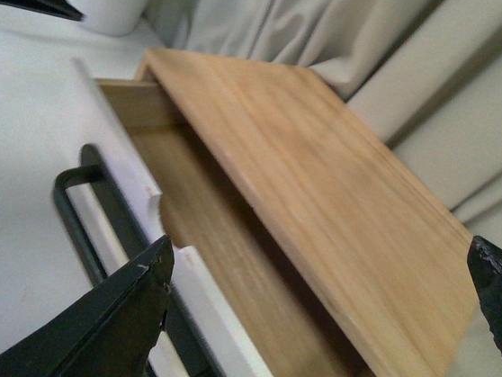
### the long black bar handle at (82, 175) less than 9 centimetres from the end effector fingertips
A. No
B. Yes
A. No

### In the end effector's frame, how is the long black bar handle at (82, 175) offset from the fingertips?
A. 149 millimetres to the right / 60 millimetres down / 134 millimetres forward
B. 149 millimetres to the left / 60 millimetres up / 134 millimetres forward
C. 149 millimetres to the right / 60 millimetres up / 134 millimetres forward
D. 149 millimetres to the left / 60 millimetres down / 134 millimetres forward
D. 149 millimetres to the left / 60 millimetres down / 134 millimetres forward

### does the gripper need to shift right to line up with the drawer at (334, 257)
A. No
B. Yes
B. Yes

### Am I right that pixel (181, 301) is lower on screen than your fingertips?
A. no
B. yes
B. yes

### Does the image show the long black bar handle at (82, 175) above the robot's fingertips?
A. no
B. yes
B. yes

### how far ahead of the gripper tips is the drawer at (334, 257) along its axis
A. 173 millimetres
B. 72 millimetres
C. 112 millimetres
C. 112 millimetres

